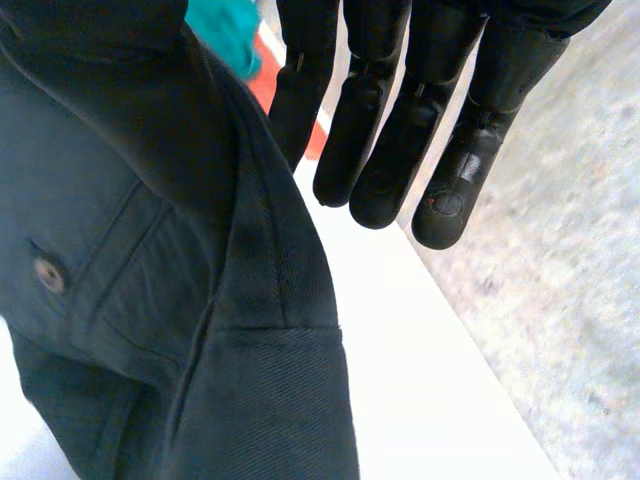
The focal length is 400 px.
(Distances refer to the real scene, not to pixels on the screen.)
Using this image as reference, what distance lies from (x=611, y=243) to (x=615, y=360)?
15.9cm

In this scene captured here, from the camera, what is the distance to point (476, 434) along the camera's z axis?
49.1cm

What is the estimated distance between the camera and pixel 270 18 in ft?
2.89

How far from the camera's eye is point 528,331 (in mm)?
592

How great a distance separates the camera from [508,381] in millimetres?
612

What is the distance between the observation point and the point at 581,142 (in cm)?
54.3

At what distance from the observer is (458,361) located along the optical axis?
1.891 ft

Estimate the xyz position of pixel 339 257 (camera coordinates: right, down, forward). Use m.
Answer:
(0.030, 0.027, 0.515)

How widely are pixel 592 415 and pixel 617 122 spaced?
0.40 metres

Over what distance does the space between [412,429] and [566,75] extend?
518mm

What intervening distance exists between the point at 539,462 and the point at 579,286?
0.860 feet

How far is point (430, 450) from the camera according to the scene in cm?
41.1

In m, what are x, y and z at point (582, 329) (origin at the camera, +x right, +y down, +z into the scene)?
(0.375, 0.131, 0.550)

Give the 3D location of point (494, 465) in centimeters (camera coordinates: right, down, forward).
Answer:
(21.8, 28.0, 47.7)

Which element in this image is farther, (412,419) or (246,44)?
(246,44)

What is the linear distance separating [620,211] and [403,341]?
33.9 centimetres

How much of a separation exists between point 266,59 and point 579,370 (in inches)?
28.89

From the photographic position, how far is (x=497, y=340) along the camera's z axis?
619 millimetres

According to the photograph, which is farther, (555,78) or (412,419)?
(555,78)

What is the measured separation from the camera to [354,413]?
36.9 cm

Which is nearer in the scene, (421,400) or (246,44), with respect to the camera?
(421,400)
